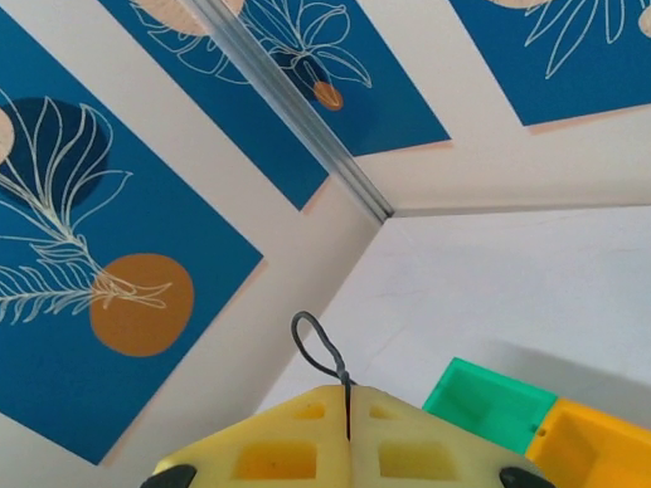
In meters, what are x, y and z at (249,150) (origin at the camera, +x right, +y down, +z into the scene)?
(-0.131, -0.164, 0.866)

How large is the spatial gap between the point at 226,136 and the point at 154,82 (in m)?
0.139

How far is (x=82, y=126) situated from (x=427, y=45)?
0.502 meters

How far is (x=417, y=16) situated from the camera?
0.591m

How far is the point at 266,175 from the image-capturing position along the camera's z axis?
884 millimetres

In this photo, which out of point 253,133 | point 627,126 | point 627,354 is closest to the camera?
point 627,354

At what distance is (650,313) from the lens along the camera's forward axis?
1.587 ft

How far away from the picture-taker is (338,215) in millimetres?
972

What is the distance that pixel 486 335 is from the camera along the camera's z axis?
606 millimetres

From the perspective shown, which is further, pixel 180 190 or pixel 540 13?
pixel 180 190

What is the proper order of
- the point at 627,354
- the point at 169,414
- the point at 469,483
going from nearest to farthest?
the point at 469,483, the point at 627,354, the point at 169,414

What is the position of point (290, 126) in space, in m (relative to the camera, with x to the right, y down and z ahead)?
(-0.064, -0.216, 0.905)

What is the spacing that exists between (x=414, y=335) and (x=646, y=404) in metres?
0.306

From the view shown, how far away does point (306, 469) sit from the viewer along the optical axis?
0.074 metres

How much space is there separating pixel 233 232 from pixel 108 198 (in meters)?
0.204

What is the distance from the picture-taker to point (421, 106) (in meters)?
0.714

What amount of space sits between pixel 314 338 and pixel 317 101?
0.412m

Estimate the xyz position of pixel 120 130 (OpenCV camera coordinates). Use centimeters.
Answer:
(-31.1, -17.3, 75.3)

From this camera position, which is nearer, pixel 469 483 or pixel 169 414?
pixel 469 483

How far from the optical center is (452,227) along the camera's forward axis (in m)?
0.805

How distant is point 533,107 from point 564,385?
32.8cm

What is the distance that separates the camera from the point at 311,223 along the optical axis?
0.940 m

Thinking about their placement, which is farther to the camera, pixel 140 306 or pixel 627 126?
pixel 140 306
